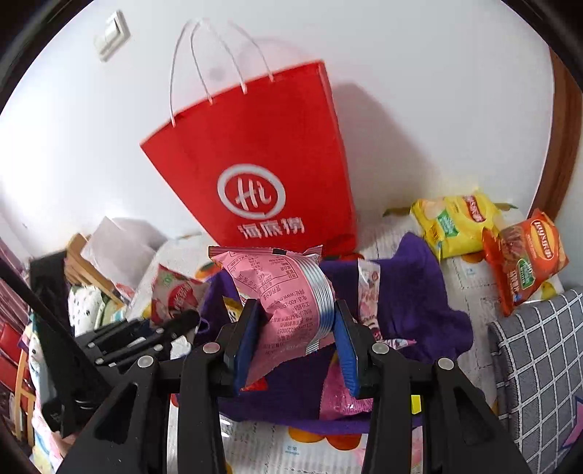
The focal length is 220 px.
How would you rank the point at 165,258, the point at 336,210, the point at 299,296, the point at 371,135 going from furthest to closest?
1. the point at 165,258
2. the point at 371,135
3. the point at 336,210
4. the point at 299,296

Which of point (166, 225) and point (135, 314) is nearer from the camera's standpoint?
point (135, 314)

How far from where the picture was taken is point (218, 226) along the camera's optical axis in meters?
0.323

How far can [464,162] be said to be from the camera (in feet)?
0.963

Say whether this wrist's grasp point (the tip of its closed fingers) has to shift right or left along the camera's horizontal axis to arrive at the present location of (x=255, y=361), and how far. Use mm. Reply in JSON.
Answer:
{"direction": "left", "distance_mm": 21}

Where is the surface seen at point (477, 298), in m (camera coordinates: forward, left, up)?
(0.231, -0.251, -0.069)

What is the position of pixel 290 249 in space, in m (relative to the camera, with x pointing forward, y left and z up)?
(0.345, 0.009, -0.001)

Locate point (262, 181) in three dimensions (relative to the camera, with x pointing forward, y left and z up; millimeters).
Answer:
(245, 38, 76)

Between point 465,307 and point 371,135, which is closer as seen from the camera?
point 465,307

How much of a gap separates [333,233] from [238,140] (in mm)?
175

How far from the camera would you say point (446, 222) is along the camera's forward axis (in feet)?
0.888

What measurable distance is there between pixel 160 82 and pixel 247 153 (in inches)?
10.06

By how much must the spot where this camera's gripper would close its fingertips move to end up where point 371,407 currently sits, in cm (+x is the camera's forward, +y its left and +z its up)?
(4.0, -7.2, -11.7)

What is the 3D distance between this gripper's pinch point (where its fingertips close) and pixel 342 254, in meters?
0.235

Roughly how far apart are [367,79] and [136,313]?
0.612 m

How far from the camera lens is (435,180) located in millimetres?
337

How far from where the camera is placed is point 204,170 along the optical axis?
236 millimetres

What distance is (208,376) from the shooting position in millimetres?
63

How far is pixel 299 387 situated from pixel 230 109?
0.308m

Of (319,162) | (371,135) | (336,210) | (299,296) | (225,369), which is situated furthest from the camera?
(371,135)

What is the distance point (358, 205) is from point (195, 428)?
0.413m

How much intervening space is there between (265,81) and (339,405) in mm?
392

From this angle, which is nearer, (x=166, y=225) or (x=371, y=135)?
(x=371, y=135)

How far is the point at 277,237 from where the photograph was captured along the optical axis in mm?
324

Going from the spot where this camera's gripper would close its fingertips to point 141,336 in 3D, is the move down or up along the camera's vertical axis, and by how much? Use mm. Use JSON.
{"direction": "down", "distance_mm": 46}

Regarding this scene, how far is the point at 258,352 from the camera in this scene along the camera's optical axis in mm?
99

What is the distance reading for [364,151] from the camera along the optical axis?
0.326 meters
